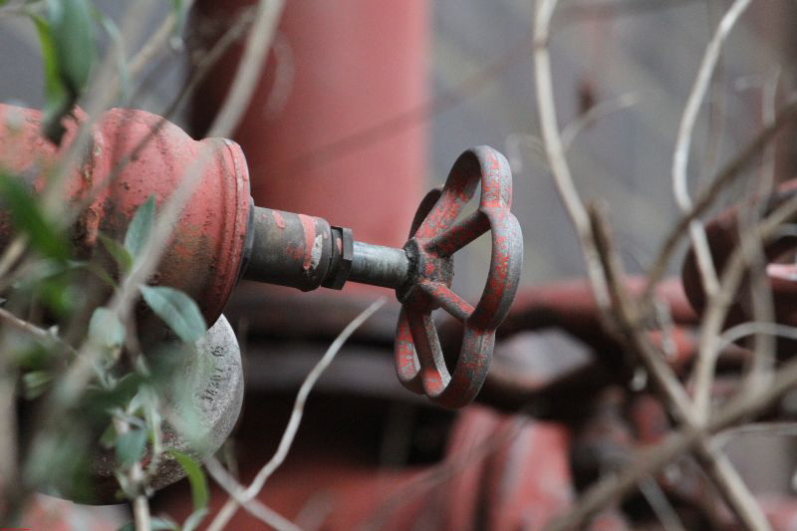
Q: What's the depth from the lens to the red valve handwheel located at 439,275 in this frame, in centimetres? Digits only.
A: 78.0
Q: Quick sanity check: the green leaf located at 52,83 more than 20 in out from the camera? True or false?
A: true
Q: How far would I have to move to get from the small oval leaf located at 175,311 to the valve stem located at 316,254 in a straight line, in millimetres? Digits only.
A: 94
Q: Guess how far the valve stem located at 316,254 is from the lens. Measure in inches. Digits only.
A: 30.8
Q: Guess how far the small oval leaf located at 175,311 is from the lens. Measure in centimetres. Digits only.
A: 70.7
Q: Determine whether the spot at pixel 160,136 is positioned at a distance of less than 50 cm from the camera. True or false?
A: false
